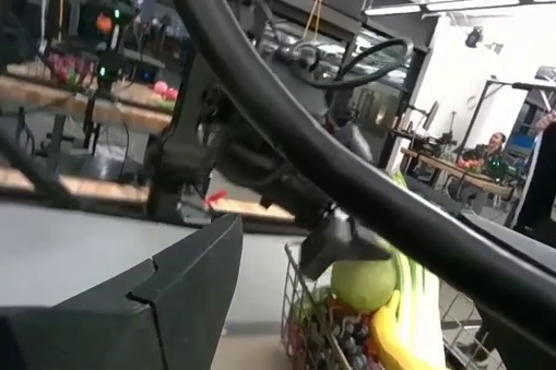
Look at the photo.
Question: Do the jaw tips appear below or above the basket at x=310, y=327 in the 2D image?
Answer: The jaw tips appear above the basket at x=310, y=327 in the 2D image.

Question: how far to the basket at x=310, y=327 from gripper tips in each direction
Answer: The basket at x=310, y=327 is 24 millimeters to the left, 232 millimeters down and 198 millimeters forward.

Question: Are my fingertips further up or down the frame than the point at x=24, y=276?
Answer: The fingertips are further up in the frame.

